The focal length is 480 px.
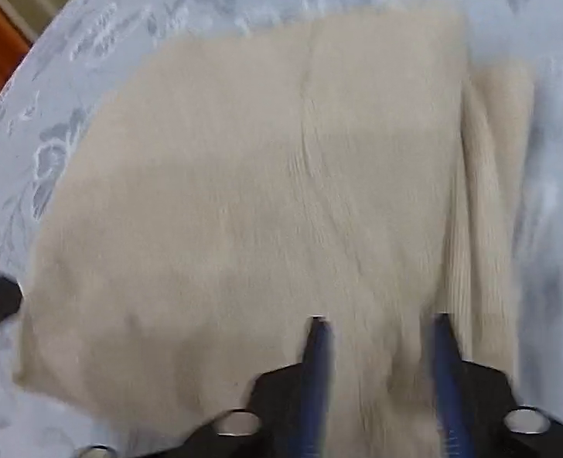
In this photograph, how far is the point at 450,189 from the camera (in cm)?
18.3

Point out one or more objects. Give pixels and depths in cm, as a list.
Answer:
- garment [260,190]: 21.2 cm

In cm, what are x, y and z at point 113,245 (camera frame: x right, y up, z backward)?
(-8.2, -0.8, -22.3)

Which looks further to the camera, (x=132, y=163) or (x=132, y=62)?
(x=132, y=62)

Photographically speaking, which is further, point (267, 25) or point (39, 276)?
point (267, 25)

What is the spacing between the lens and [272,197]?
20.8cm

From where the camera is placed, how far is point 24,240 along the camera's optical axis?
39.8cm

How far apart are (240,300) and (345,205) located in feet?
0.187

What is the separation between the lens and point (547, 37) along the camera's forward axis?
0.848ft

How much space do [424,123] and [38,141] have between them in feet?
1.449

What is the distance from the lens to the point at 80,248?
229 millimetres

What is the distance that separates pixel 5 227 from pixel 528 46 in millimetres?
484

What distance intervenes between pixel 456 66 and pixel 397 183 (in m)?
0.071

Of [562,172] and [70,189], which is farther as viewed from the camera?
[70,189]

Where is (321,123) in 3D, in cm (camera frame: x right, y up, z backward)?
(1.8, 4.9, -21.8)

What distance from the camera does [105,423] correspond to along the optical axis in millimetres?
269

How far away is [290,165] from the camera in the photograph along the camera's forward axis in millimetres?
213

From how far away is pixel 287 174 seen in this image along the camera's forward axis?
8.31 inches
